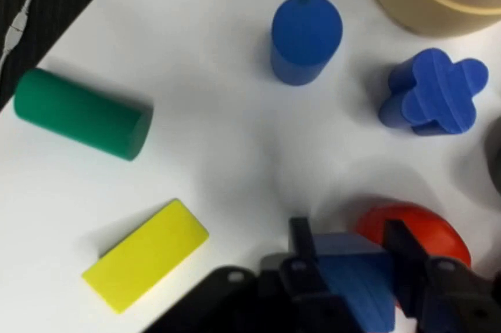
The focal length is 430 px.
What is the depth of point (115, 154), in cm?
22.7
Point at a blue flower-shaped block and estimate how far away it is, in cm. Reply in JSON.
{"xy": [438, 94], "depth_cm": 19.9}
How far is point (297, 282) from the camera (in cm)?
11.8
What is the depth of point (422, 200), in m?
0.246
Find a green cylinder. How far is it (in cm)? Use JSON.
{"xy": [81, 113], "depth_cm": 21.8}
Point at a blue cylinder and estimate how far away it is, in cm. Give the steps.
Pixel: (306, 37)
Edge pixels: (271, 40), (340, 40)
Size in pixels = 340 - 271 = 69 px
Real size ≈ 2.8 cm
Depth = focal length × real size / size in pixels = 430 × 2.8 / 69 = 17.4 cm
